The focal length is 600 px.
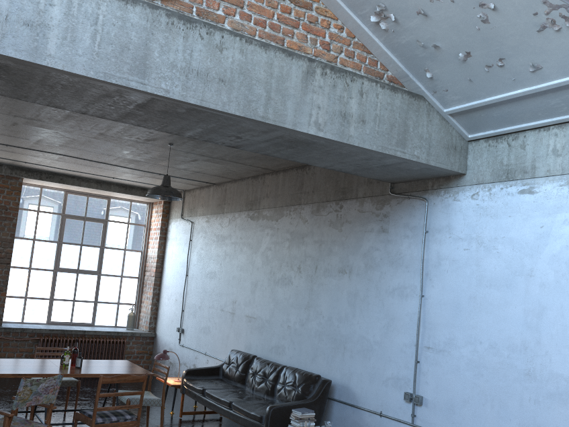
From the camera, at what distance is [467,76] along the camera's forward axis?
5.39m

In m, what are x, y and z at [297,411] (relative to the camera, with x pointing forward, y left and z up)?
(6.58, -0.14, -2.19)

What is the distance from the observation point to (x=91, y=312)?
1297cm

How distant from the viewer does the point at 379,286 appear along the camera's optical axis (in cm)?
703

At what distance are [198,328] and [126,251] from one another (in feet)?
10.9

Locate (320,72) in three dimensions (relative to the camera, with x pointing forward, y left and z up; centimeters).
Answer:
(522, -32, 123)

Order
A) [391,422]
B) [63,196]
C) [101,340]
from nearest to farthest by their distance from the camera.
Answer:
[391,422], [101,340], [63,196]

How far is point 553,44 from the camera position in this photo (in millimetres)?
4615

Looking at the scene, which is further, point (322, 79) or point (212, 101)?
point (322, 79)

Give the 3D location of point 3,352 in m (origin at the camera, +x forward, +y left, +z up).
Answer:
(11.32, 5.33, -2.63)

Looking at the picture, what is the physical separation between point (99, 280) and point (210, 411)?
514cm

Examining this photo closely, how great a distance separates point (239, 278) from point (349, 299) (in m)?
2.98

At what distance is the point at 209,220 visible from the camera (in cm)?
1133

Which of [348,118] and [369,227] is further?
[369,227]

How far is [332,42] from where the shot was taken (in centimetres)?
544

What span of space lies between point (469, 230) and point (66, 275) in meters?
9.44

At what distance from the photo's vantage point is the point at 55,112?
23.4 feet

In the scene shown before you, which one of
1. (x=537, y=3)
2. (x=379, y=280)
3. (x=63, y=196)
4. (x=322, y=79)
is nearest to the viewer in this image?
(x=537, y=3)

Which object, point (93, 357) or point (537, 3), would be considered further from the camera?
point (93, 357)

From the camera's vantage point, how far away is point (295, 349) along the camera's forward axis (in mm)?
8332

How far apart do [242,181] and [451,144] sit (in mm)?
5005

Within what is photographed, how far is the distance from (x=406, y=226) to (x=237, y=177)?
14.1ft

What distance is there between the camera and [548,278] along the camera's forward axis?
205 inches
